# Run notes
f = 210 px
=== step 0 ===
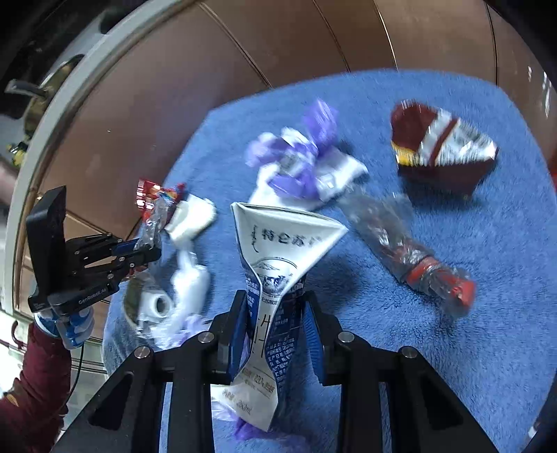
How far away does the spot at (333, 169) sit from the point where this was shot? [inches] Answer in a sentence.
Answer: I'd say 6.6 in.
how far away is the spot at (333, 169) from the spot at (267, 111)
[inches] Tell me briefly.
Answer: Just about 7.4 in.
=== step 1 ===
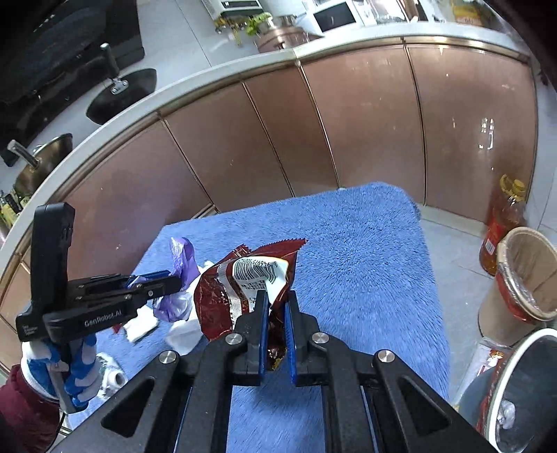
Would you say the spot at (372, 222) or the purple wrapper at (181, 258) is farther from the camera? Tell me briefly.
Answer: The spot at (372, 222).
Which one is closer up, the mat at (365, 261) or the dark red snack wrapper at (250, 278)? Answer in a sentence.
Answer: I'd say the dark red snack wrapper.
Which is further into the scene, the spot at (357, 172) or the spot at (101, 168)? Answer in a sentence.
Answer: That would be the spot at (357, 172).
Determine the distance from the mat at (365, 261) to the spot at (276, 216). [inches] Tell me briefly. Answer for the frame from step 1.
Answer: Looks like 7.0 in.
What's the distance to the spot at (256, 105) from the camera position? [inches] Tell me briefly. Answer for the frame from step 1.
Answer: Estimated at 24.2 in.
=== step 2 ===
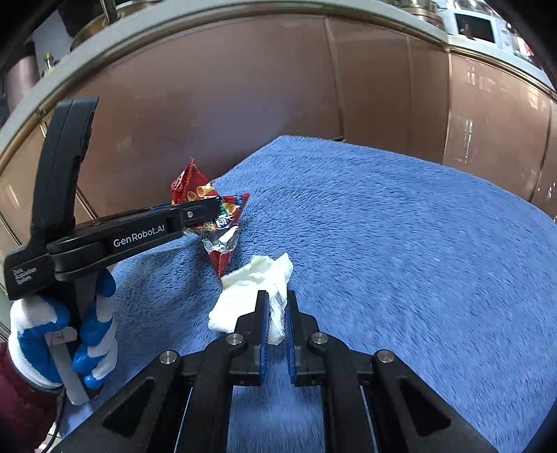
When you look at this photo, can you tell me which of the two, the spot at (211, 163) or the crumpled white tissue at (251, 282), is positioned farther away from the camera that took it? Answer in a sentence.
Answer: That's the spot at (211, 163).
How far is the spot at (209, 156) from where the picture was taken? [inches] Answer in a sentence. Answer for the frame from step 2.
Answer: It's about 14.6 in away.
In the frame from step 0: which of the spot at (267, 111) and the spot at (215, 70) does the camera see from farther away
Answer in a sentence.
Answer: My answer is the spot at (215, 70).
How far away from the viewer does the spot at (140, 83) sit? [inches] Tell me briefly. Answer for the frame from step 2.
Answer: About 8.9 in from the camera.
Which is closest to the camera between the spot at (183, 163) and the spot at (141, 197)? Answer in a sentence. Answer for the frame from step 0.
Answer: Pretty sure it's the spot at (141, 197).
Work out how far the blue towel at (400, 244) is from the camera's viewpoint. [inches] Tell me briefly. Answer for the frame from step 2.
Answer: About 6.3 in from the camera.
